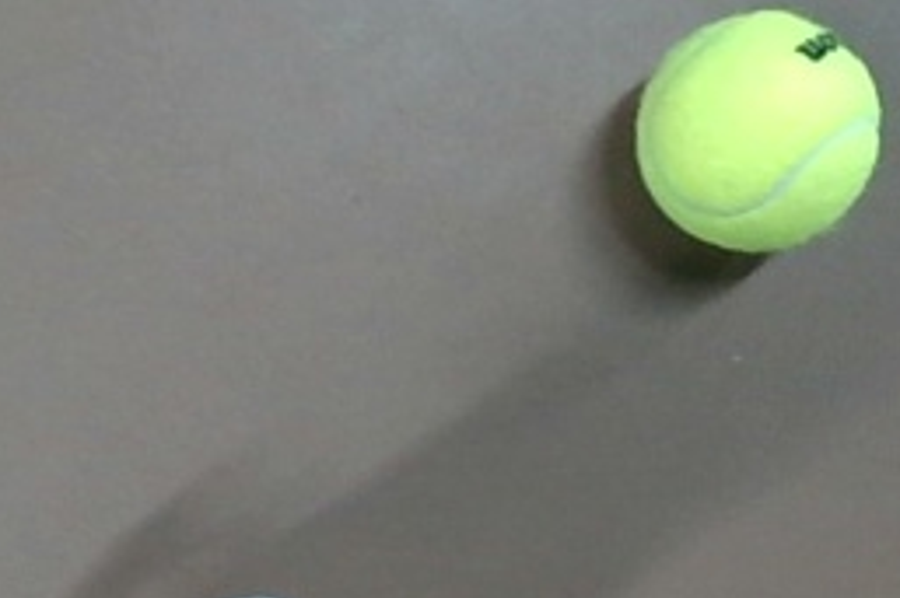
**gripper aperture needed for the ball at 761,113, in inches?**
Approximately 2.5 inches

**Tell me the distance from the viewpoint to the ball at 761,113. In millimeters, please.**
Approximately 367 millimeters

